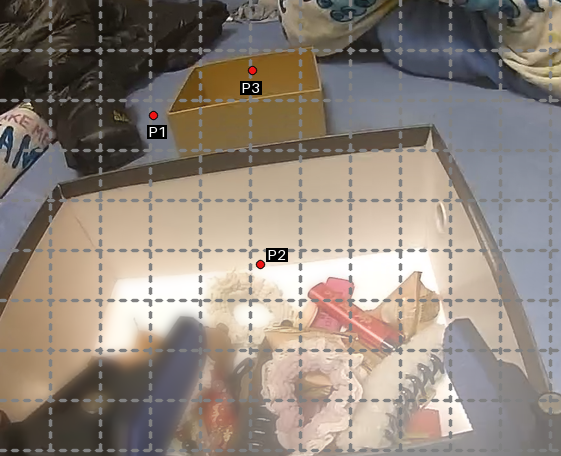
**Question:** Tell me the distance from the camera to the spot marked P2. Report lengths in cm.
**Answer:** About 34.8 cm.

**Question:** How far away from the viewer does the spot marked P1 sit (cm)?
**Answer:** About 67.9 cm.

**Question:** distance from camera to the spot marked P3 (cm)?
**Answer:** About 60.0 cm.

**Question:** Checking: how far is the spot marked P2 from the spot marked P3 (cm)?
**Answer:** About 37.8 cm.

